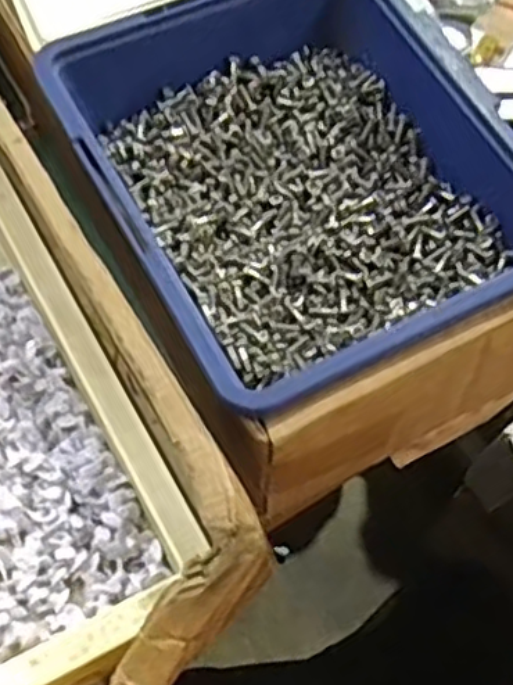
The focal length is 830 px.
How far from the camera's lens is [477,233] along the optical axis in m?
0.265

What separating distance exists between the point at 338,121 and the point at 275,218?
0.043 metres

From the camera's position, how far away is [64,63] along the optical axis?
0.266 metres

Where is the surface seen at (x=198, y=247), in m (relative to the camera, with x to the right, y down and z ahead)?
(-0.018, -0.030, 0.264)

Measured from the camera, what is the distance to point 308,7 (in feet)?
0.971

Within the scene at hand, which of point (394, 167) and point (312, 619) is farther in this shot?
point (312, 619)

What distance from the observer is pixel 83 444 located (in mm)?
251

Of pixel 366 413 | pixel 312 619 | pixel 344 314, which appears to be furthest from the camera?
pixel 312 619

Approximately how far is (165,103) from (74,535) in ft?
0.481

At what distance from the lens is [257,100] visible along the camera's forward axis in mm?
295

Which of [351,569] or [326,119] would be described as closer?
[326,119]

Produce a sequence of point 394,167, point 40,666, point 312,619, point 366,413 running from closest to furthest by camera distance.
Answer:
point 40,666 → point 366,413 → point 394,167 → point 312,619

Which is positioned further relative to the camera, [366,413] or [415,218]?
[415,218]

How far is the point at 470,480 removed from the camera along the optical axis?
78.7 cm

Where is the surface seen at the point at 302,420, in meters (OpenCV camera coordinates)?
(0.012, 0.021, 0.217)

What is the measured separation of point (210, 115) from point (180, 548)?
14.8 cm

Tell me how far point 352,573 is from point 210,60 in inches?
31.95

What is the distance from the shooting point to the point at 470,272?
0.260m

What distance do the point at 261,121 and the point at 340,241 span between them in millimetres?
55

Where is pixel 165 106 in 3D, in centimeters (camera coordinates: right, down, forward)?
(-3.1, -7.9, 28.6)

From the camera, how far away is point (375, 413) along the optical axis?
0.230 meters

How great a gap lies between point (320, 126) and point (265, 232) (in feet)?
0.149

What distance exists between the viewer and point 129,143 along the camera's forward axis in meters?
0.280
